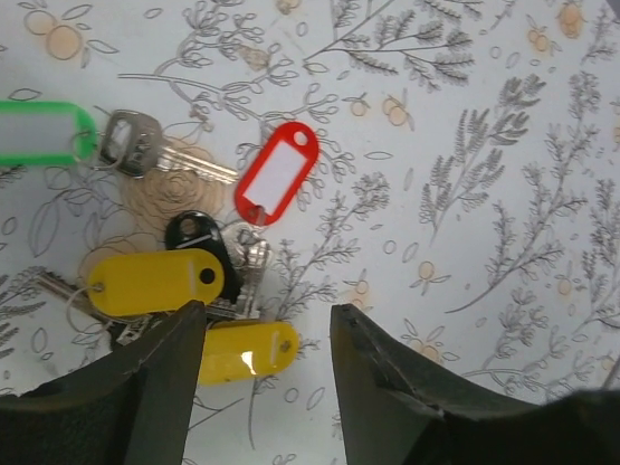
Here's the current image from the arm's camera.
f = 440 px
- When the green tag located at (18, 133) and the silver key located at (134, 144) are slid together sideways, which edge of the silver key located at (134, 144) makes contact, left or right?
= left
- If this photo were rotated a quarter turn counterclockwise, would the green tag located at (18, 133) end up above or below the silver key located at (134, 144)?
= below
